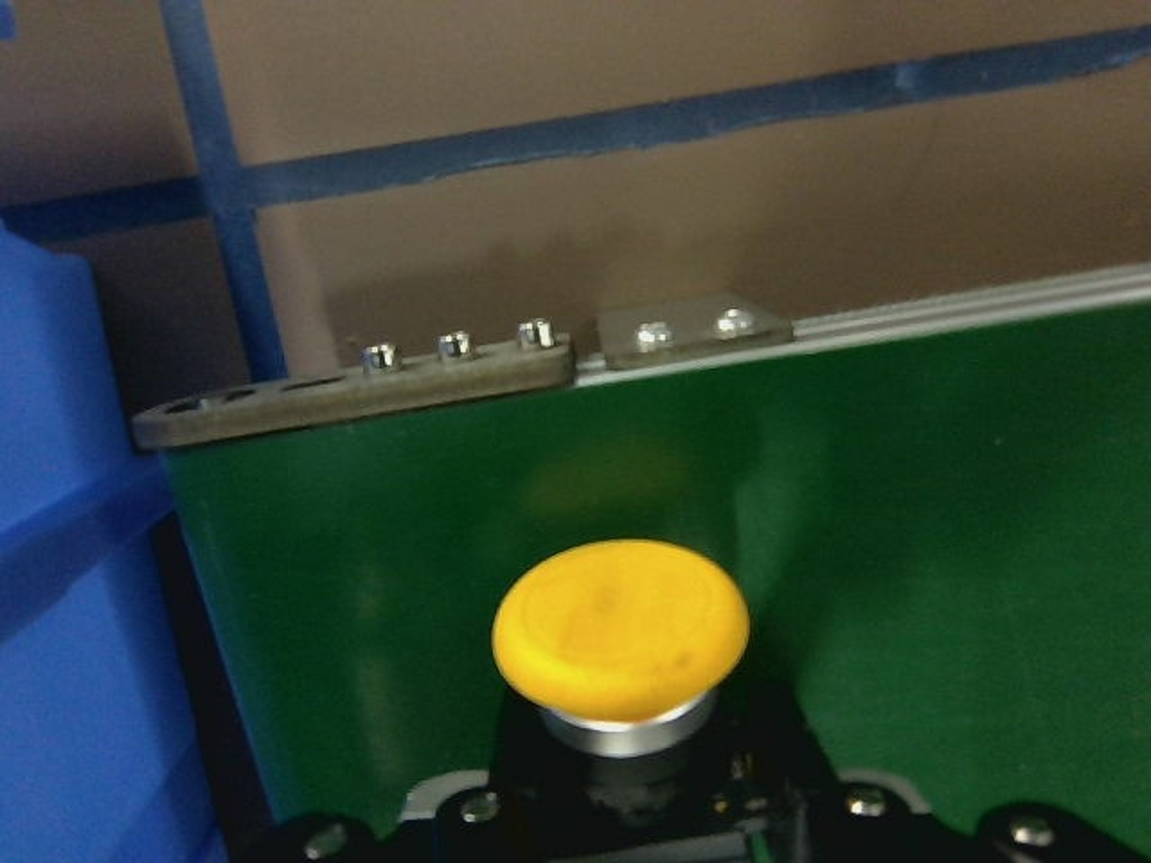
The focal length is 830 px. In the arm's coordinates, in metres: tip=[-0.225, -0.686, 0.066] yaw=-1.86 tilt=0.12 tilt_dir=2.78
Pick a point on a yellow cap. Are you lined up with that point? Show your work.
Yellow cap: pixel (619, 622)
Going straight down, the gripper lands at: (628, 581)
Offset right in the image ≈ -0.005 m
Offset up in the image ≈ 0.032 m, ignoring height (the point only appears below the landing spot because of the viewpoint)
Image right, in the arm's axes = (cos(yaw), sin(yaw)) = (cos(-1.86), sin(-1.86)) = (-0.285, -0.958)
Image up, in the arm's axes = (-sin(yaw), cos(yaw)) = (0.958, -0.285)
Move = offset right × image right + offset up × image up = -0.005 × (-0.285, -0.958) + 0.032 × (0.958, -0.285) = (0.032, -0.004) m
Target = tip + move = (-0.225, -0.686) + (0.032, -0.004) = (-0.193, -0.690) m
Length of the move = √(0.032² + (-0.004)²) = 0.032 m
Lined up (within 0.02 m)? 0.032 ≥ 0.02, so no
